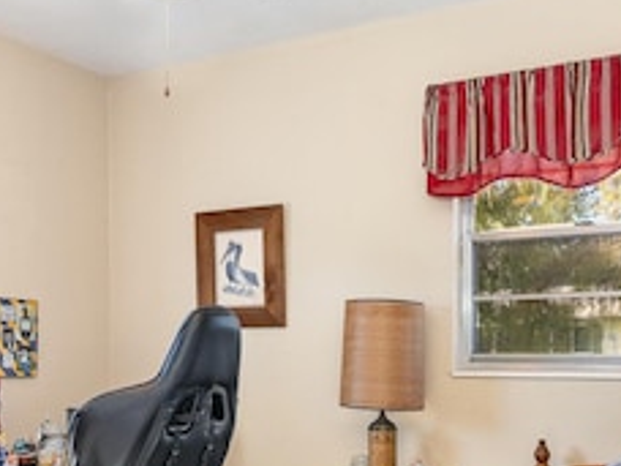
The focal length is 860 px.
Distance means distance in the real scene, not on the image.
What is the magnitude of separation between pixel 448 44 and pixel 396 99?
0.97 ft

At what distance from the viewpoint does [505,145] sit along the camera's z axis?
3428 millimetres

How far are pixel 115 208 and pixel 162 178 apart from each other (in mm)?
301

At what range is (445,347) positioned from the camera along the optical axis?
3514 millimetres

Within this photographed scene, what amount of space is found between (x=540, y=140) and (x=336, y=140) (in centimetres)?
90

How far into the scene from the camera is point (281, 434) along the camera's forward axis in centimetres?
381

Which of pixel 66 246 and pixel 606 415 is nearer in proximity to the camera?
pixel 606 415

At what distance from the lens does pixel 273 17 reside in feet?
12.3

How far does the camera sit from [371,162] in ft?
12.4

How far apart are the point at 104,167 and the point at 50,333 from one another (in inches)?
37.1

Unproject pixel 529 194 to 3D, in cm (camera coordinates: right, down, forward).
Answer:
(87, -14, 352)

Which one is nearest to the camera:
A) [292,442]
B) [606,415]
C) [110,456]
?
[110,456]

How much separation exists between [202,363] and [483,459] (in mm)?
1602

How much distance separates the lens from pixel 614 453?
316 centimetres

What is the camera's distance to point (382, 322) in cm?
331

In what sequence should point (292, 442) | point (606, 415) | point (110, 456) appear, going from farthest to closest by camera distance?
point (292, 442) → point (606, 415) → point (110, 456)

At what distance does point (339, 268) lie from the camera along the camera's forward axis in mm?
3772

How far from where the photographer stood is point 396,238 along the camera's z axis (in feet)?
12.1

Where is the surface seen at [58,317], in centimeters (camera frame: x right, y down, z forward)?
(-117, 39, 392)

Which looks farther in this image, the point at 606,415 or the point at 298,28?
the point at 298,28

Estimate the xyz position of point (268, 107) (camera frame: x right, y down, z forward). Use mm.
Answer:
(-198, -554, 4026)

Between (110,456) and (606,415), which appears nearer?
(110,456)

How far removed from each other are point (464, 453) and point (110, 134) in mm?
2353
